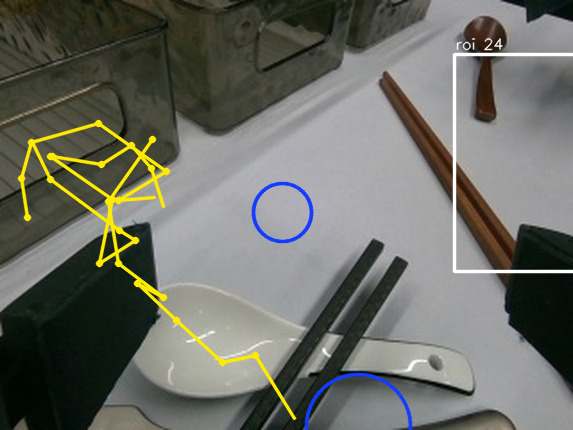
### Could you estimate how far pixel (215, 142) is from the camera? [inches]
About 9.7 inches.

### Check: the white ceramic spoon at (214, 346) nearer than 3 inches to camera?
Nope.

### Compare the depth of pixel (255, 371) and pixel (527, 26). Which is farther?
Pixel (527, 26).

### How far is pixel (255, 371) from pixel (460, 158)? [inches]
About 7.9 inches.

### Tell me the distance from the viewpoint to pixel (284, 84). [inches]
About 10.8 inches.

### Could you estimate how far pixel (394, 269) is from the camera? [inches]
About 6.8 inches.

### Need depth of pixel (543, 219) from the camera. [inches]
About 8.9 inches.

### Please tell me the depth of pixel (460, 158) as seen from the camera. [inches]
About 10.2 inches.

